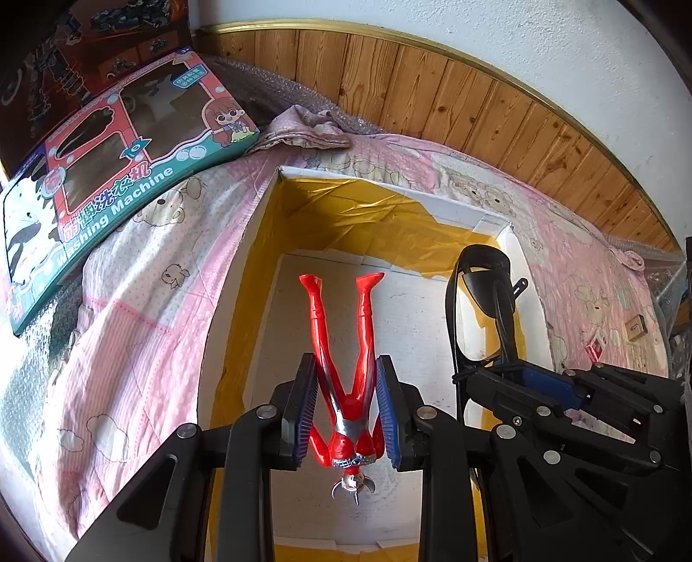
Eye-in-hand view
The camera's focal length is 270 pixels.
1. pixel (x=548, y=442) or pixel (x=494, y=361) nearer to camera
Pixel (x=548, y=442)
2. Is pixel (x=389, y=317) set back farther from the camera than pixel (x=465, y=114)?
No
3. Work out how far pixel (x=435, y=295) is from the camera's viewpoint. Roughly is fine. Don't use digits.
Thirty centimetres
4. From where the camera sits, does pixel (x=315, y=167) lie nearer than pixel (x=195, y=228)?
No
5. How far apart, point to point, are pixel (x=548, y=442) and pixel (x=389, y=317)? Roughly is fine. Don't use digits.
Twenty-two centimetres
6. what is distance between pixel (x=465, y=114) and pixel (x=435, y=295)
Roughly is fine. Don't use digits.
Thirty-nine centimetres
